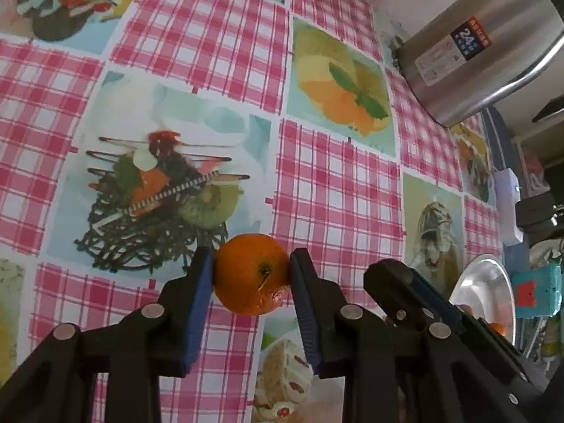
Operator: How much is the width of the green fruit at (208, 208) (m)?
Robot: 0.022 meters
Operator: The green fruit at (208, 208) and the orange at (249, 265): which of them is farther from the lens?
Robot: the green fruit
